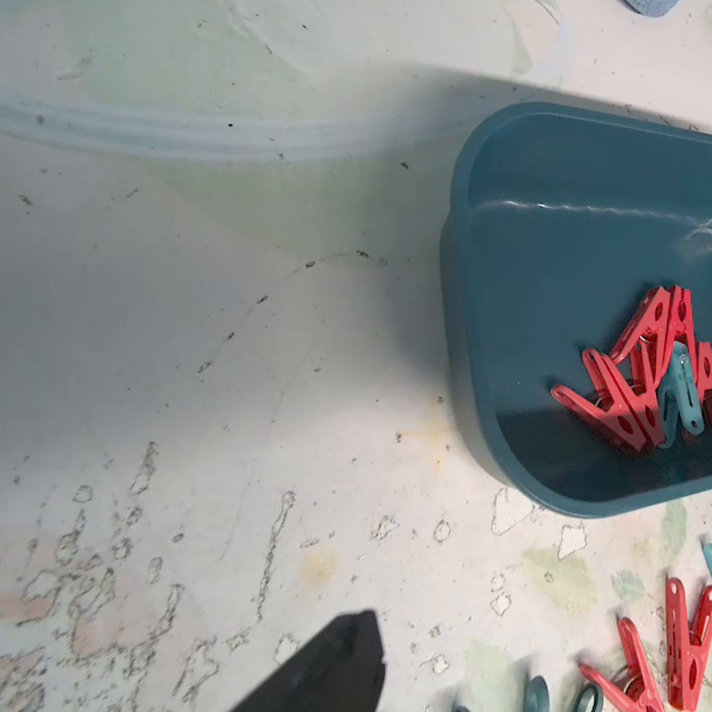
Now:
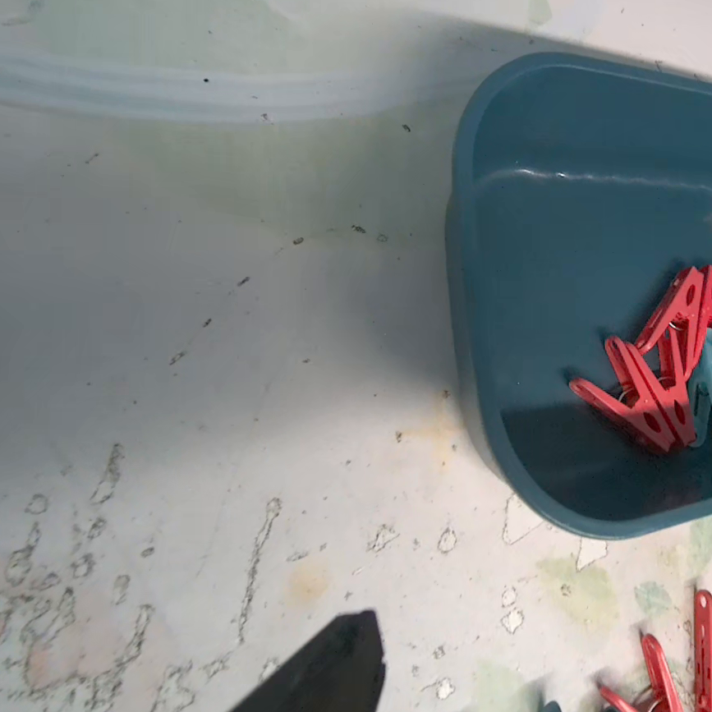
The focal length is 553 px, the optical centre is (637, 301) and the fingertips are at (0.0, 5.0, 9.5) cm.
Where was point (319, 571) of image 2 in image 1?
[328, 556]
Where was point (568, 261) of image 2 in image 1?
[549, 282]
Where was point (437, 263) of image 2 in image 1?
[433, 283]
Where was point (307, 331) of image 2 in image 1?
[318, 343]
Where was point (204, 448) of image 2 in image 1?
[227, 446]
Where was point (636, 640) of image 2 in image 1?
[613, 623]
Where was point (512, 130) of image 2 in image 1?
[500, 167]
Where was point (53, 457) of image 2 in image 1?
[97, 453]
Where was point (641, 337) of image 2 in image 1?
[615, 349]
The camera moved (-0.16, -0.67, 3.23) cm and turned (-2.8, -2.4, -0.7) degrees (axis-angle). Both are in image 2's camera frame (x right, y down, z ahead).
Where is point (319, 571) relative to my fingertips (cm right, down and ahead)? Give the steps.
Same point in image 1: (328, 556)
Lens distortion: small
Without the rotation = (328, 556) rotated by (2.8, 2.4, 0.7) degrees = (361, 515)
Parallax in y = 515 - 571 = -56 px
Pixels from centre = 515 - 301 = 214 px
Depth = (focal length * move down - pixels from centre * move ahead) / parallax = (553 * (-0.67) - 214 * 3.23) / (-56) = (-370.51 - 691.22) / (-56) = -1061.73 / (-56) = 19.0 cm
Right of the camera ≈ -11.0 cm
Down from the camera ≈ 8.6 cm
From the fingertips = (right, down, depth) - fingertips = (-11.0, 8.6, 19.0) - (0.0, 5.0, 9.5) = (-11.0, 3.6, 9.5) cm
If I closed now, would that point be between the fingertips? no
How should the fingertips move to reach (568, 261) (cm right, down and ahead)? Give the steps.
Same point in image 1: (549, 282)
Lens distortion: small
Without the rotation = (549, 282) rotated by (2.8, 2.4, 0.7) degrees = (573, 254)
Parallax in y = 254 - 261 = -7 px, too small to triangulate
Depth by eye ≈ 26.2 cm
Right of the camera = (x - centre x) * depth / focal length = (568 - 637) * 26.2 / 553 = -3.3 cm
Down from the camera = (y - centre y) * depth / focal length = (261 - 301) * 26.2 / 553 = -1.9 cm
From the fingertips = (right, down, depth) - fingertips = (-3.3, -1.9, 26.2) - (0.0, 5.0, 9.5) = (-3.3, -6.9, 16.7) cm
If I closed now, would that point be between the fingertips? no
